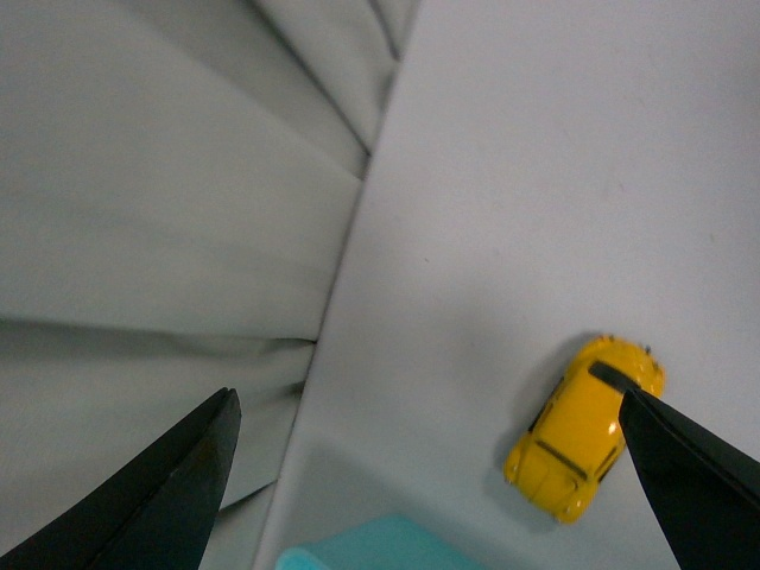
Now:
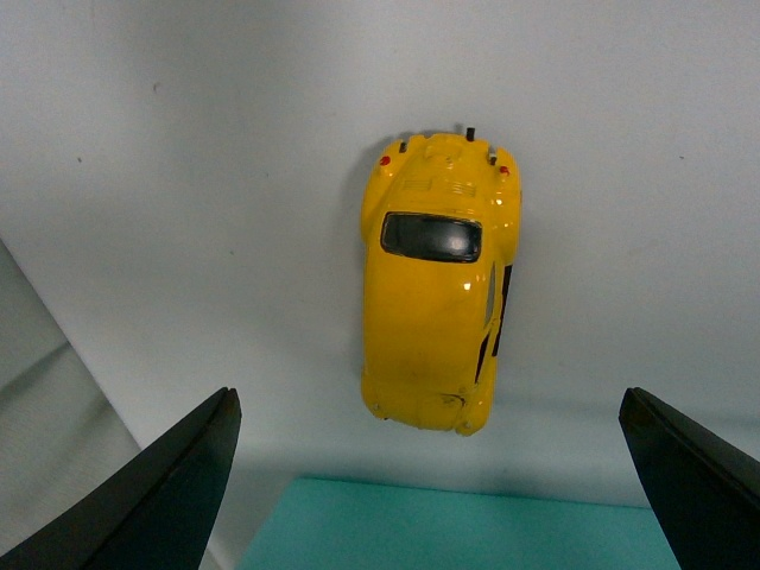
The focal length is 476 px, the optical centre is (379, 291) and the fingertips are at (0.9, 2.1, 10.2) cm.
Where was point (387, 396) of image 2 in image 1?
[529, 458]
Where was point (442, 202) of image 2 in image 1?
[626, 368]
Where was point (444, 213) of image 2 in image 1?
[626, 371]
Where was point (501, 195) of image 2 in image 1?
[654, 383]
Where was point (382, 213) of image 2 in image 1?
[593, 358]
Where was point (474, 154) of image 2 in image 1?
[647, 359]
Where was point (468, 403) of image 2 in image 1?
[578, 490]
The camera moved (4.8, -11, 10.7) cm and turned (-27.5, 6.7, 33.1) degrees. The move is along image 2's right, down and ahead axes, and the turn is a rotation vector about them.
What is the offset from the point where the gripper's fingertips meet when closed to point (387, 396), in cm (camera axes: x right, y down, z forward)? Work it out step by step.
Match in image 1: (529, 458)
Lens distortion: small
With the camera's turn undone = (529, 458) rotated by (27.5, -6.7, -33.1) degrees = (470, 145)
Parallax in y = 145 - 396 = -251 px
Pixels from centre = 145 - 291 = -146 px
Depth = (focal length × move down - pixels from centre × move ahead) / parallax = (476 × (-11) - (-146) × 10.7) / (-251) = (-5236 - (-1562.2)) / (-251) = -3673.8 / (-251) = 14.6 cm
Right of the camera = (x - centre x) × depth / focal length = (387 - 379) × 14.6 / 476 = 0.2 cm
Down from the camera = (y - centre y) × depth / focal length = (396 - 291) × 14.6 / 476 = 3.2 cm
Offset = (right, down, depth) - fingertips = (0.2, 3.2, 14.6) - (0.9, 2.1, 10.2) = (-0.7, 1.1, 4.4) cm
If I closed now, would that point be between the fingertips? no
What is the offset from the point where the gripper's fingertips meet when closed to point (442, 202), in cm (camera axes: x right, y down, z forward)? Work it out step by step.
Match in image 1: (626, 368)
Lens distortion: small
With the camera's turn undone = (626, 368) rotated by (27.5, -6.7, -33.1) degrees = (518, 4)
Parallax in y = 4 - 202 = -198 px
Pixels from centre = 4 - 291 = -287 px
Depth = (focal length × move down - pixels from centre × move ahead) / parallax = (476 × (-11) - (-287) × 10.7) / (-198) = (-5236 - (-3070.9)) / (-198) = -2165.1 / (-198) = 10.9 cm
Right of the camera = (x - centre x) × depth / focal length = (442 - 379) × 10.9 / 476 = 1.4 cm
Down from the camera = (y - centre y) × depth / focal length = (202 - 291) × 10.9 / 476 = -2.0 cm
Offset = (right, down, depth) - fingertips = (1.4, -2.0, 10.9) - (0.9, 2.1, 10.2) = (0.5, -4.1, 0.7) cm
If I closed now, would that point be between the fingertips? no
